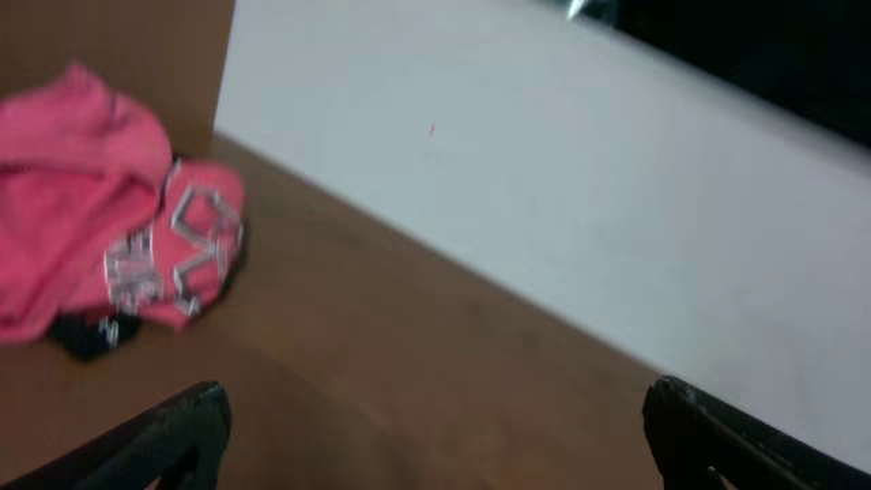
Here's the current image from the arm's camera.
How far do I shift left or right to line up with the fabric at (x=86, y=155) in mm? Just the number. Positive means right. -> -300
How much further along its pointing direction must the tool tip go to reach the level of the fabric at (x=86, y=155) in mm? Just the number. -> 296
